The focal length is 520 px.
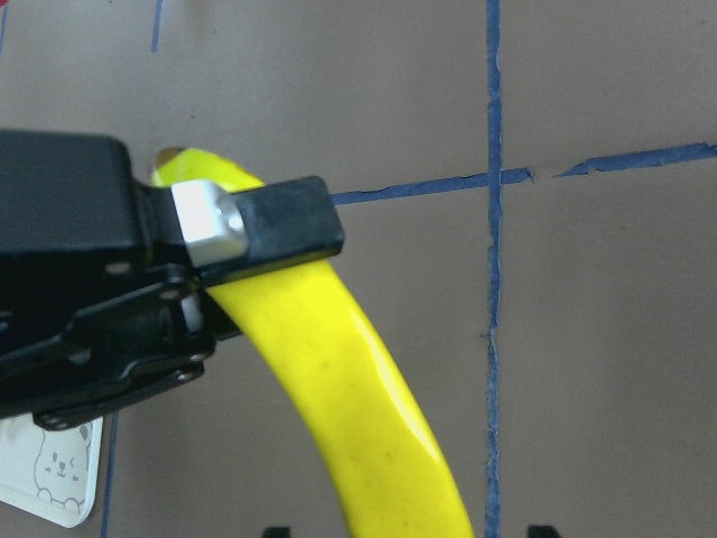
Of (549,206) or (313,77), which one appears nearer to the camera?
(549,206)

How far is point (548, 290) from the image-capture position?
13.11 inches

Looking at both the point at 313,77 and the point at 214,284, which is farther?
the point at 313,77

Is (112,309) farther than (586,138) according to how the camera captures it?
No

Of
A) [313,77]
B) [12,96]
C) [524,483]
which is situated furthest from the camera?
[12,96]

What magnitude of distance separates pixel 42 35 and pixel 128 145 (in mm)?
312

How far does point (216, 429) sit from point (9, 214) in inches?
14.70

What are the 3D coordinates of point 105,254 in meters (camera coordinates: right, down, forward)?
(-0.067, -0.003, 0.136)

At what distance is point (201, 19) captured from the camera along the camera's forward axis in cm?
55.5

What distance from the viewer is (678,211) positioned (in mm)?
301

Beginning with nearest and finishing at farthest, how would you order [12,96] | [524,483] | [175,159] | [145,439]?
[175,159], [524,483], [145,439], [12,96]

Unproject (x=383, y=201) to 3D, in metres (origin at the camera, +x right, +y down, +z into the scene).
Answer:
(0.019, -0.052, 0.406)

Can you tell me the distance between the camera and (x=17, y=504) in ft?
1.978

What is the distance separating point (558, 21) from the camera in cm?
35.3

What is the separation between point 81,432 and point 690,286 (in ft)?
1.914

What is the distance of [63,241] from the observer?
0.430ft

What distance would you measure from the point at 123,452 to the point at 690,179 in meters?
0.542

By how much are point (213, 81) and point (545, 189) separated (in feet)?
1.180

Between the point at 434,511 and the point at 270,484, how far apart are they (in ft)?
1.006

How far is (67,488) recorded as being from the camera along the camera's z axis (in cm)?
55.9

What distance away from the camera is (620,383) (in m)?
0.305

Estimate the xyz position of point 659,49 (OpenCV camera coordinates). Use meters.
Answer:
(0.185, -0.134, 0.317)

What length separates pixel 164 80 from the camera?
1.883ft
